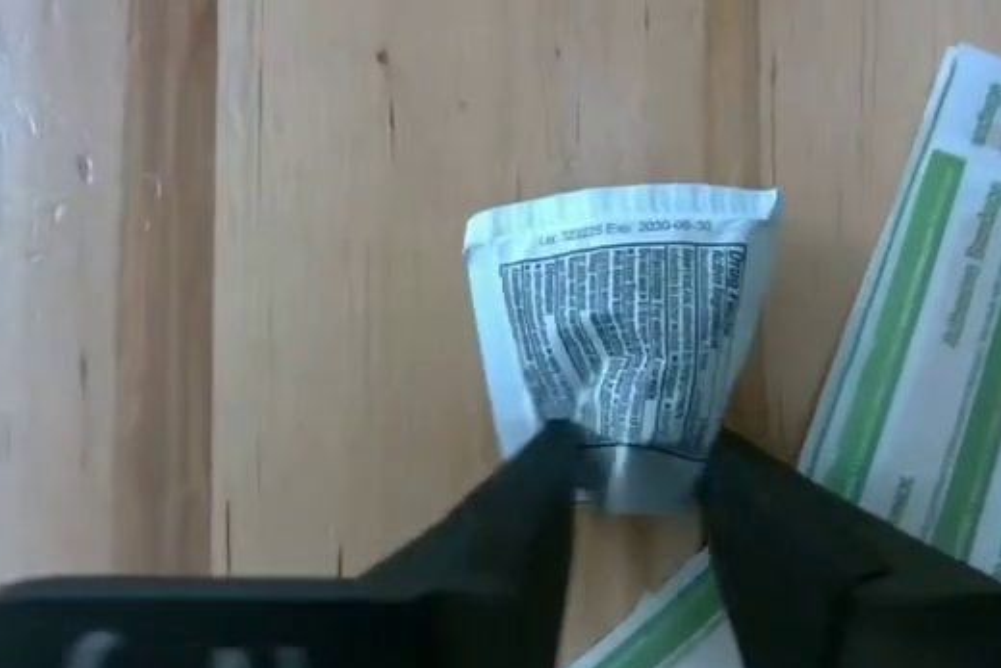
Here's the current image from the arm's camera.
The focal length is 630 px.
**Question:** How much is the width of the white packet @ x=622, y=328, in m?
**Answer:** 0.038 m

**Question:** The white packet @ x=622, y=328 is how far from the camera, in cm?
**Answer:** 8.2 cm

